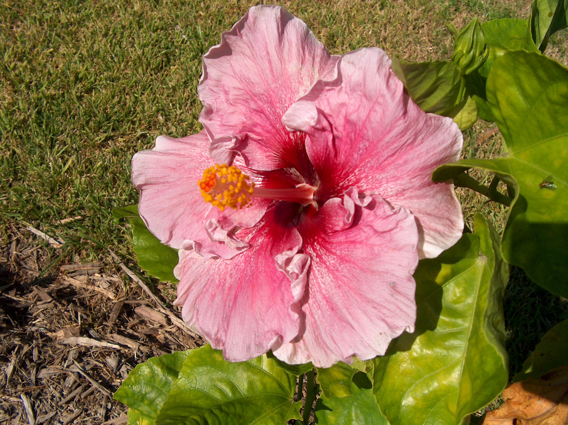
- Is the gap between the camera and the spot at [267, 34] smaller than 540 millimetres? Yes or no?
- yes
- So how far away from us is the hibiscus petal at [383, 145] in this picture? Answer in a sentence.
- From the viewpoint of this photo, the hibiscus petal at [383, 145] is 26.5 centimetres away.
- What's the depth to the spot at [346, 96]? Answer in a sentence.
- In camera coordinates, the spot at [346, 96] has a depth of 26.7 centimetres.
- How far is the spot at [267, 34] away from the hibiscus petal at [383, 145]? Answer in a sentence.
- Taking depth into account, the spot at [267, 34] and the hibiscus petal at [383, 145] are 7.2 centimetres apart.
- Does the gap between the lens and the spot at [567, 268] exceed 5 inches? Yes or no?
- yes
